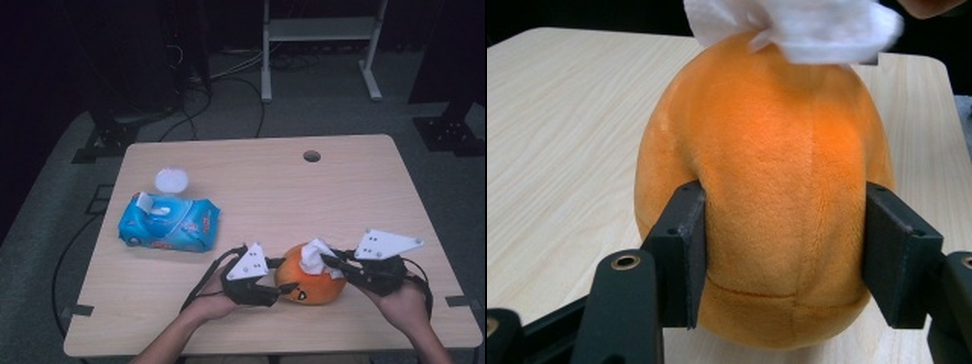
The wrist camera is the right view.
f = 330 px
Prompt: Distance to point <519, 307> exceeds distance to point <744, 80> by how much?
[A] 2.1 in
[B] 0.6 in
[C] 3.7 in
[D] 1.2 in
Response: [C] 3.7 in

Prompt: For this image, determine the depth of point <881, 199>.
[A] 4.9 in
[B] 3.4 in
Response: [B] 3.4 in

Prompt: how far away is point <852, 298> from the orange plush toy at pixel <778, 175>
[A] 0.9 in
[B] 1.6 in
[C] 2.9 in
Response: [B] 1.6 in

Prompt: the depth at point <852, 298>?
[A] 6.5 in
[B] 3.5 in
Response: [B] 3.5 in

Prompt: i need the depth for the orange plush toy at pixel <778, 175>
[A] 1.7 in
[B] 0.8 in
[C] 3.3 in
Response: [C] 3.3 in

